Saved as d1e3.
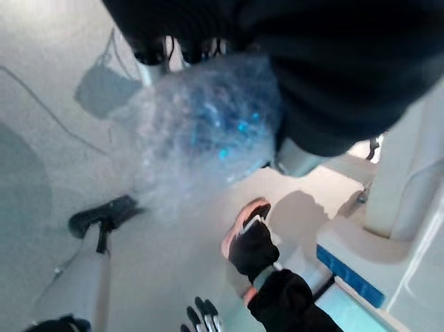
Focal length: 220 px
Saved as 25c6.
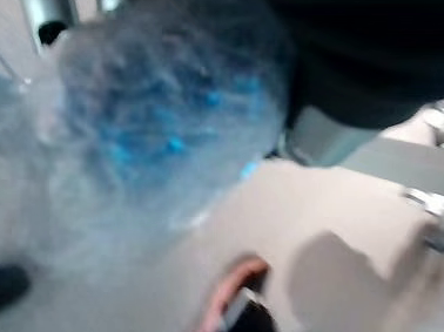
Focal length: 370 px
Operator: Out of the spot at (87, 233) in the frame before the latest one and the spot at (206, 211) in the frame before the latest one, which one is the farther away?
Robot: the spot at (206, 211) in the frame before the latest one
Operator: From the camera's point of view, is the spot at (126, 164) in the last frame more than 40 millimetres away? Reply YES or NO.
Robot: YES
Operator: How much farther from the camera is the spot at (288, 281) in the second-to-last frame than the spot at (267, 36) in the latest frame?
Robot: 590 millimetres
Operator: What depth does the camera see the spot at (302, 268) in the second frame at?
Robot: 1025 millimetres
